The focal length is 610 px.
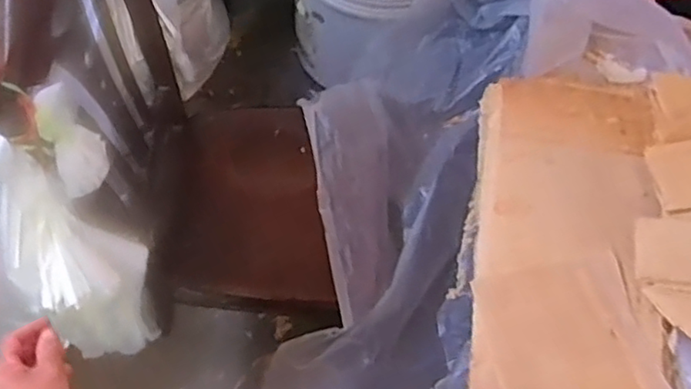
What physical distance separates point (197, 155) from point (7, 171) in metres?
0.64

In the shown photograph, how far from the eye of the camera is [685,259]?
3.190ft

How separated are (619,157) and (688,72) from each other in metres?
0.23

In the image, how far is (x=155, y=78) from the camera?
110.0cm

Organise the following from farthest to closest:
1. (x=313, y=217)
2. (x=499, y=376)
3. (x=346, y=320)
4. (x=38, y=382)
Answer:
1. (x=313, y=217)
2. (x=346, y=320)
3. (x=499, y=376)
4. (x=38, y=382)

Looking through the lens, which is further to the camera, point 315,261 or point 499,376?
point 315,261

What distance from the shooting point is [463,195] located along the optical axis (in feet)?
4.22

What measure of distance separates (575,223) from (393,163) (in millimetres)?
361

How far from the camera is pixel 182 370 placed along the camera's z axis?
1482 millimetres

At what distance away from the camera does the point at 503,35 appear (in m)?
1.41

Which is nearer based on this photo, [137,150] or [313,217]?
[137,150]

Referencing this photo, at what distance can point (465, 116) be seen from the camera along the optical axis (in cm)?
136.9

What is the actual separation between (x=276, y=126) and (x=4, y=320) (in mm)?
640

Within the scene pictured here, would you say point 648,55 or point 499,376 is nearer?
point 499,376

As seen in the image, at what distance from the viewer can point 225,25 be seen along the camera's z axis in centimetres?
181.4

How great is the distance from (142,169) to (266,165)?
0.30m

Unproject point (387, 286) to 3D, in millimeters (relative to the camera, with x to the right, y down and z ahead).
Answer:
(75, 173, 1152)

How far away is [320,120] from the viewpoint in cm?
121.6

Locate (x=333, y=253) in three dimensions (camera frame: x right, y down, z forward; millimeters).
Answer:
(-26, 109, 1121)

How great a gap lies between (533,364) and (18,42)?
0.82 metres

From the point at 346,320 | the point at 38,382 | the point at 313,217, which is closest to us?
the point at 38,382

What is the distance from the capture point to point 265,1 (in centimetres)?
203.9

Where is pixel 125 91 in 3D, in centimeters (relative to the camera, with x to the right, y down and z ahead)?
(-35.7, -16.7, 96.8)
